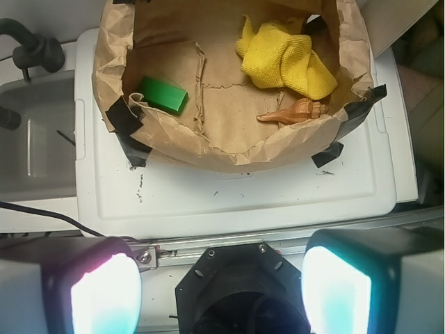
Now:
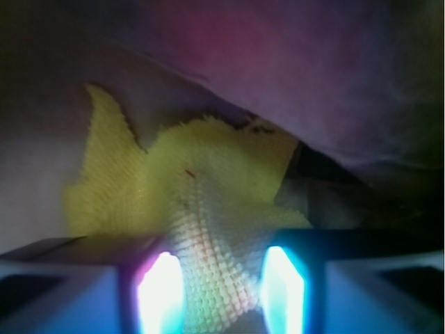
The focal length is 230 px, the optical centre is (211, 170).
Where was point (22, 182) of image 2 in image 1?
[221, 47]
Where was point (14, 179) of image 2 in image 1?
[218, 46]
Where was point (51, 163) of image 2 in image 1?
[229, 40]
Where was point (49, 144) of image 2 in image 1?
[228, 35]
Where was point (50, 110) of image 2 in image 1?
[230, 24]
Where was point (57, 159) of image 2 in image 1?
[230, 39]
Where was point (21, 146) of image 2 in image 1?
[220, 36]
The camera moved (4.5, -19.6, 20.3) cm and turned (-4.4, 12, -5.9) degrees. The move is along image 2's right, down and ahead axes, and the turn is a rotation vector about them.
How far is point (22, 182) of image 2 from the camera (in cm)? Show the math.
Match in image 1: (221, 47)
Lens distortion: too large to triangulate
Depth by eye: about 8.7 cm
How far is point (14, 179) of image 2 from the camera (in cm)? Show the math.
Match in image 1: (218, 46)
Lens distortion: too large to triangulate
Depth by eye: about 8.6 cm
